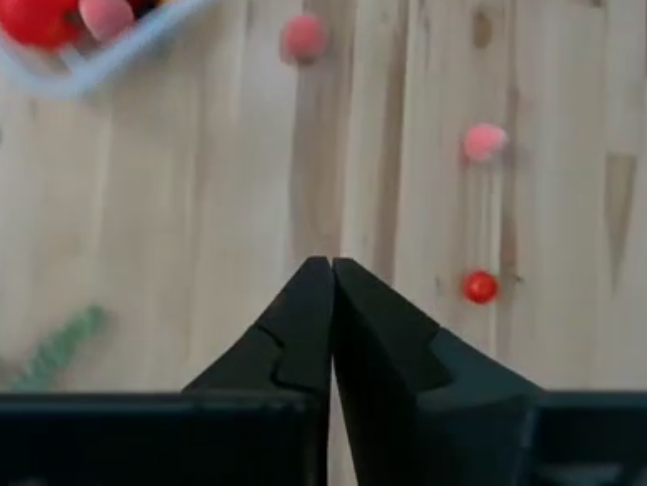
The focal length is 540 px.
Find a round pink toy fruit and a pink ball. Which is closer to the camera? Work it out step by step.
Round pink toy fruit: pixel (108, 15), depth ≈ 35.1 cm
Pink ball: pixel (483, 143), depth ≈ 41.1 cm
Depths: 35.1 < 41.1
Answer: round pink toy fruit
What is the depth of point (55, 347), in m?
0.370
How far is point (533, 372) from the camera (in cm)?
42.7
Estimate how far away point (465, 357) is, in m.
0.066
